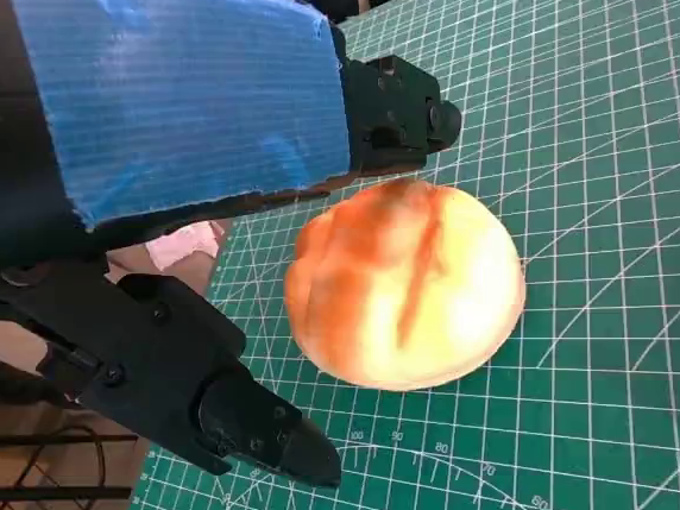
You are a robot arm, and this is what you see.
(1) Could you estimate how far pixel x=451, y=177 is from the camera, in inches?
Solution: 7.8 inches.
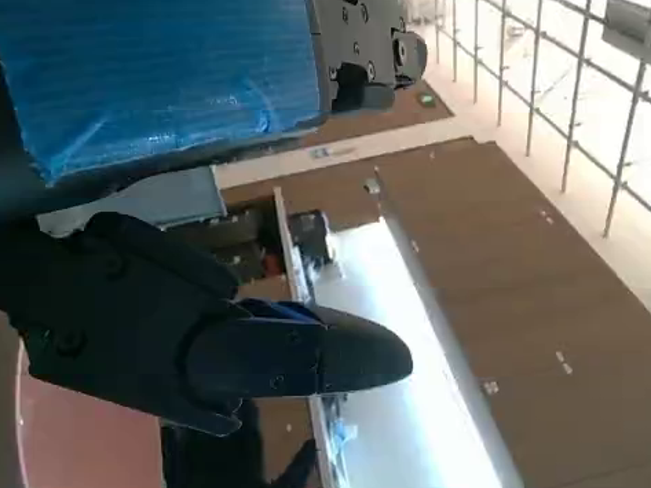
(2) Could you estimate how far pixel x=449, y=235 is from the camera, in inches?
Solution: 123.7 inches.
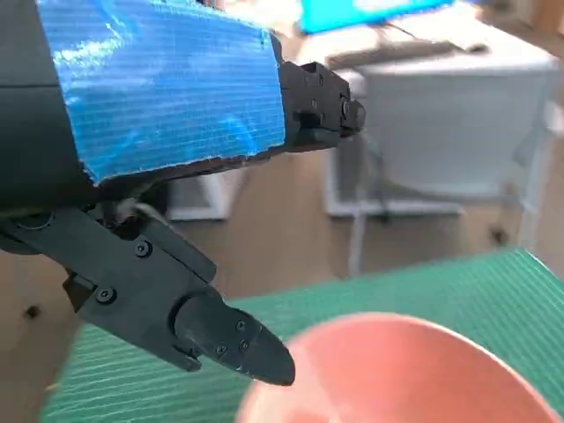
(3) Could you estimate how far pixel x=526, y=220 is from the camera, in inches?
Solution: 41.5 inches.
